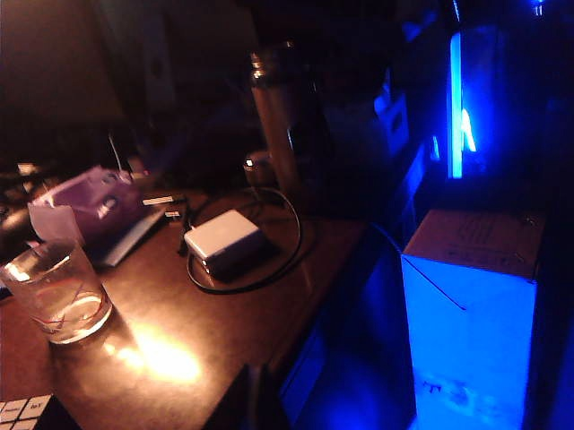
Suppose the cup was accidentally set down in the white charger's spot. To return it, should it go right or left in this view?

Left

To widen the gap between the white charger and the cup, which way in the picture should the white charger be slid, right or left?

Right

Is the claim 'the blue-lit carton located at (469,262) is not on the right side of the photo' correct?

No

